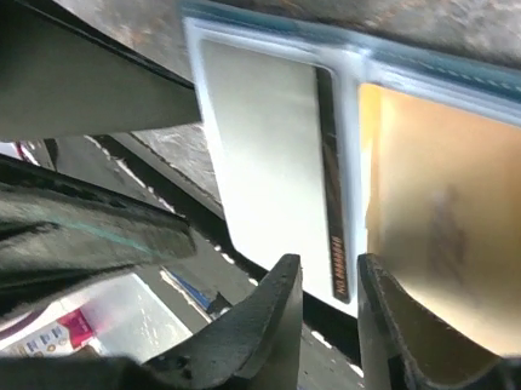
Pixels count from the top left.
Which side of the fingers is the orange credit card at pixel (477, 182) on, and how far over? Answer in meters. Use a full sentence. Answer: The arm's lateral step to align the jaws with the orange credit card at pixel (477, 182) is 0.032 m right.
